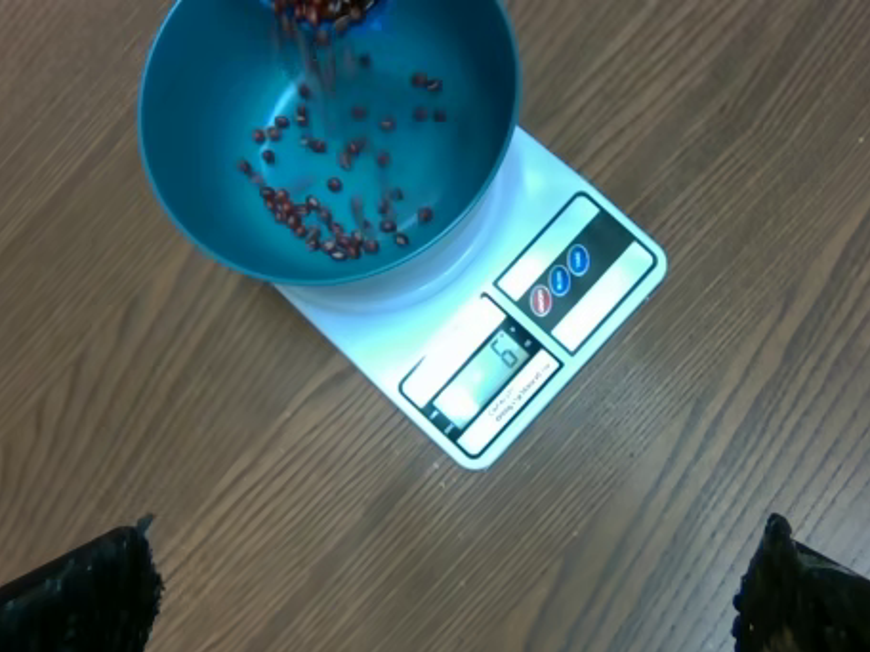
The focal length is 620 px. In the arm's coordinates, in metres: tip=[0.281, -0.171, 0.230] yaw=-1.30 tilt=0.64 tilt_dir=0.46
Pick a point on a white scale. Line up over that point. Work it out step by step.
White scale: at (472, 326)
Going straight down, the gripper lands at: (517, 485)
Offset right in the picture ≈ -0.022 m
Offset up in the picture ≈ 0.081 m
Picture right, in the arm's axes = (cos(yaw), sin(yaw)) = (cos(-1.30), sin(-1.30)) = (0.267, -0.964)
Picture up, in the arm's axes = (-sin(yaw), cos(yaw)) = (0.964, 0.267)
Move = offset right * picture right + offset up * picture up = -0.022 * (0.267, -0.964) + 0.081 * (0.964, 0.267) = (0.072, 0.043) m
Goal = tip + move = (0.281, -0.171) + (0.072, 0.043) = (0.353, -0.128) m
Distance to move = sqrt(0.072^2 + 0.043^2) = 0.084 m
Lined up to begin with (within 0.02 m)? 0.084 >= 0.02, so no
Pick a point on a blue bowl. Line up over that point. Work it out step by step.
Blue bowl: at (226, 67)
Going straight down, the gripper lands at: (517, 485)
Offset right in the picture ≈ -0.141 m
Offset up in the picture ≈ 0.203 m
Picture right, in the arm's axes = (cos(yaw), sin(yaw)) = (cos(-1.30), sin(-1.30)) = (0.267, -0.964)
Picture up, in the arm's axes = (-sin(yaw), cos(yaw)) = (0.964, 0.267)
Move = offset right * picture right + offset up * picture up = -0.141 * (0.267, -0.964) + 0.203 * (0.964, 0.267) = (0.158, 0.190) m
Goal = tip + move = (0.281, -0.171) + (0.158, 0.190) = (0.439, 0.019) m
Distance to move = sqrt(0.158^2 + 0.190^2) = 0.247 m
Lined up to begin with (within 0.02 m)? 0.247 >= 0.02, so no
